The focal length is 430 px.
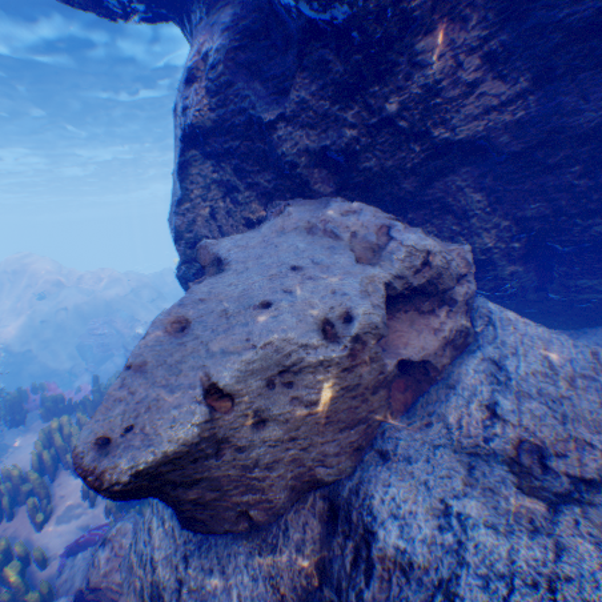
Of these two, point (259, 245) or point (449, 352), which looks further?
point (449, 352)

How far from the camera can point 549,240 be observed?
529 centimetres

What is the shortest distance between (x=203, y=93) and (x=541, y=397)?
4.44 meters

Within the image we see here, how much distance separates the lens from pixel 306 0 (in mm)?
3387

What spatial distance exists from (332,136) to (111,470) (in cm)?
358

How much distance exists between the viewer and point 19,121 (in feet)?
70.5

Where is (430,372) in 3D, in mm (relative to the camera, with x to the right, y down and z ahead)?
(1253, 686, 4328)

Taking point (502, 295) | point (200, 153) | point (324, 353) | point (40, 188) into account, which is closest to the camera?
point (324, 353)

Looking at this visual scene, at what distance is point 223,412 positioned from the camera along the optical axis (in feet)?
9.80

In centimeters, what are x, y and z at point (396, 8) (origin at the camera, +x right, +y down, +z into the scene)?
(78, -244, 349)

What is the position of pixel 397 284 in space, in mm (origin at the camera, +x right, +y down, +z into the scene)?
(861, -162, 3946)

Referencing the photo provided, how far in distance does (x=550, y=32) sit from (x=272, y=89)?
2529 mm

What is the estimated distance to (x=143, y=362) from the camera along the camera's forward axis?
10.0 feet

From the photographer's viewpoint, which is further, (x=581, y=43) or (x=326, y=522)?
(x=581, y=43)

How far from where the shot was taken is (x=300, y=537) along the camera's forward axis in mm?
3245

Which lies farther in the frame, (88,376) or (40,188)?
(40,188)

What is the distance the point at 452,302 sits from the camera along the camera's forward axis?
4.52 m

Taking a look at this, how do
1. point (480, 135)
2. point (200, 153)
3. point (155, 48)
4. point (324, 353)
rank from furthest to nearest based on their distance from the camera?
point (155, 48) > point (200, 153) > point (480, 135) > point (324, 353)

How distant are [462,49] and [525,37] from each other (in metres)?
0.56

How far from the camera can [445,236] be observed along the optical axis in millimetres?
5347

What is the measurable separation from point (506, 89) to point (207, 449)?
13.6 ft

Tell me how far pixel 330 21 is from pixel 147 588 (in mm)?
4802

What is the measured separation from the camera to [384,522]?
2969 millimetres
